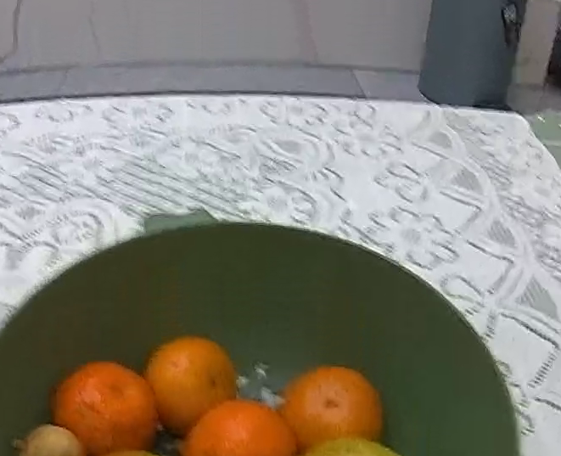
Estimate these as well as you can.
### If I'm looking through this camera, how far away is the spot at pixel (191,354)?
Roughly 274 millimeters.

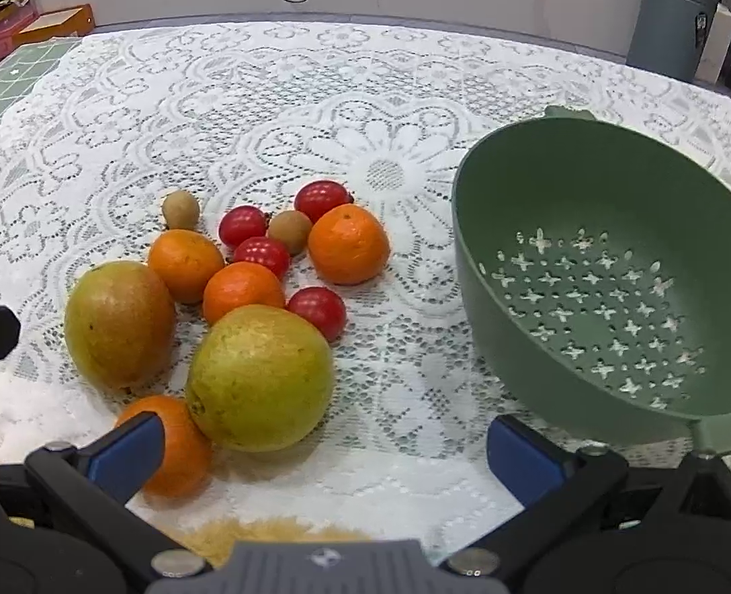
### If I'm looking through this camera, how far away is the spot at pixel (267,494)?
Roughly 219 millimeters.

